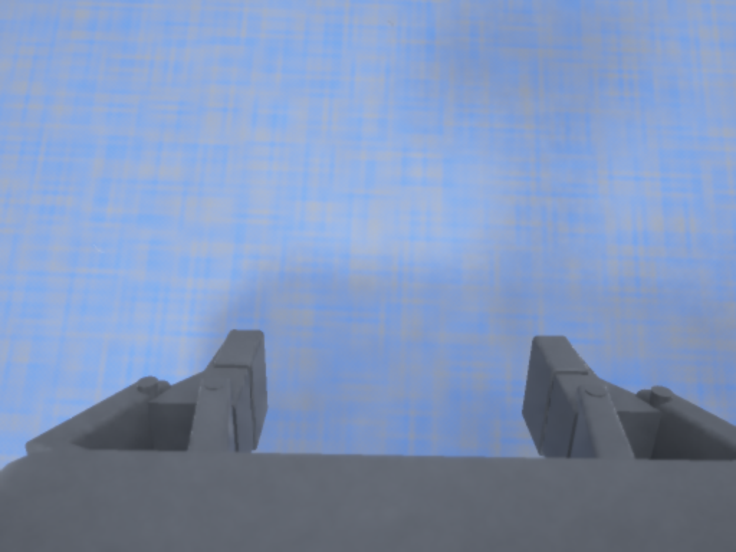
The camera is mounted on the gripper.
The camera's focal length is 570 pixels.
Q: Is the gap between the camera and the spot at (58, 89) smaller than 38 cm?
A: Yes.
Q: What distance is the spot at (263, 134) from the camera at (cm)? Roughly is fine. Number only.
A: 20
Q: Which is closest to the camera between the spot at (48, 220) and the spot at (529, 374)?
A: spot at (529, 374)
Q: Between the spot at (48, 220) and the spot at (58, 89), how far is it (cm)? Roughly is fine. Number only.
A: 5
